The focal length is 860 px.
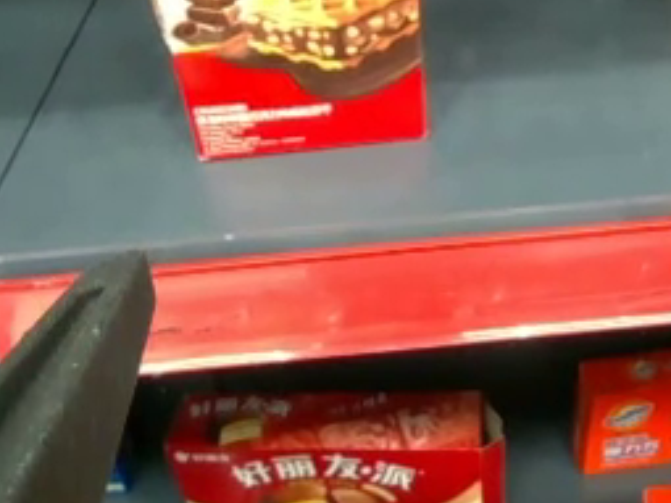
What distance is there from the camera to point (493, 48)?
1.398ft

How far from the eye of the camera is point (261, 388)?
0.690m

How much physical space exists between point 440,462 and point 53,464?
54.8cm

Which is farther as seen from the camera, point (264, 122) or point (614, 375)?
point (614, 375)

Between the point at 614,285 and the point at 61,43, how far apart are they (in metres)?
0.328

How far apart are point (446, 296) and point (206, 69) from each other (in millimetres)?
128

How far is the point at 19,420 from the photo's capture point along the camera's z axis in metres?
0.095

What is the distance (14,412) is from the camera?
96 millimetres

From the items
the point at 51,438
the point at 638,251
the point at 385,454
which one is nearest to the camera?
the point at 51,438

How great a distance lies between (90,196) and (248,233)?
0.253ft

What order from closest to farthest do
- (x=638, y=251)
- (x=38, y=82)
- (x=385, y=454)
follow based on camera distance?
(x=638, y=251)
(x=38, y=82)
(x=385, y=454)

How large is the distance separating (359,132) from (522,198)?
0.077 metres

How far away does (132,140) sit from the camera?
39.4 centimetres

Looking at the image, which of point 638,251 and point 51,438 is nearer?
point 51,438

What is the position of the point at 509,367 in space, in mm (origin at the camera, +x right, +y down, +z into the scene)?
(165, 109, 793)

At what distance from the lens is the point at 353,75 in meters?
0.346

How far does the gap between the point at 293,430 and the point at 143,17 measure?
0.996ft

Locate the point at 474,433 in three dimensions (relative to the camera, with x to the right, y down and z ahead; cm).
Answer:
(10.3, 13.2, 61.1)

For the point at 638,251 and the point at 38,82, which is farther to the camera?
the point at 38,82

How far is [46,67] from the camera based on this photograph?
1.533ft

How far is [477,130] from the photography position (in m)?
0.367

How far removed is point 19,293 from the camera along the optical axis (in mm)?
326

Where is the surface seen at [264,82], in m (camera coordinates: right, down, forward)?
(-0.026, -0.066, 0.349)
